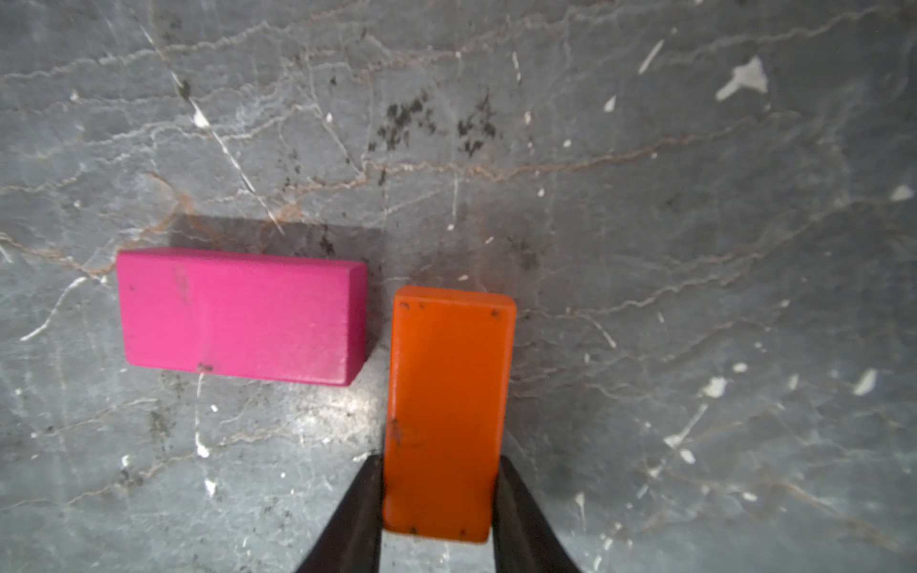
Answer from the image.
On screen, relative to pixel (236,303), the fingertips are lower.
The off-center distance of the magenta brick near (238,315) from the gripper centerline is 51 millimetres to the left.
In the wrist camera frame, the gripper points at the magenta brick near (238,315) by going up.
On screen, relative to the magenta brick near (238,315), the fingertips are lower.
